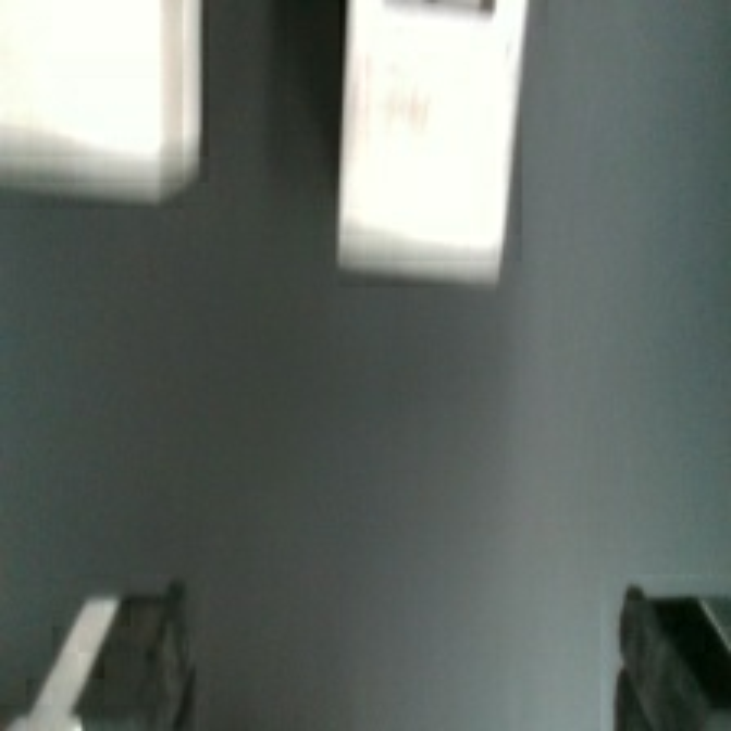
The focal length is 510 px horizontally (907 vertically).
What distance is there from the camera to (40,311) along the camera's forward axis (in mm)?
122

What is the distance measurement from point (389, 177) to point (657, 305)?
0.262 ft

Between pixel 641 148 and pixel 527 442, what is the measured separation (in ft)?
0.16

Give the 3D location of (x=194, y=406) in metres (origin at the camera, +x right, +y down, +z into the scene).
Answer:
(-0.044, 0.007, 0.128)

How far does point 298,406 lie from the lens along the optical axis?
0.13 meters

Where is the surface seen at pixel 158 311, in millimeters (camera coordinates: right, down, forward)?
(-51, -7, 124)

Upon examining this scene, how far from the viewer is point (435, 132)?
3.81 inches

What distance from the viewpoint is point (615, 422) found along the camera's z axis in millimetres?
137

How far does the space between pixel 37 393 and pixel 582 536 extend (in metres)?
0.14

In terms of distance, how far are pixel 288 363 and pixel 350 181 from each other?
40mm

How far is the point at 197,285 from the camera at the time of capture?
4.89 inches

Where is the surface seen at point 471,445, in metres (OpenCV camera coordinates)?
(0.026, 0.013, 0.135)

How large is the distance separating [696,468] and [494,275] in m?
0.07

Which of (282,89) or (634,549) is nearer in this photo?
(282,89)

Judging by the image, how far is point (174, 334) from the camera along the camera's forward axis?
0.12 m

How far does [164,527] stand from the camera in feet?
0.43

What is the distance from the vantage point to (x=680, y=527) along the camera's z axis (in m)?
0.14

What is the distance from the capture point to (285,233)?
0.12m

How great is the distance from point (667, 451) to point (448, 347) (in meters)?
0.06
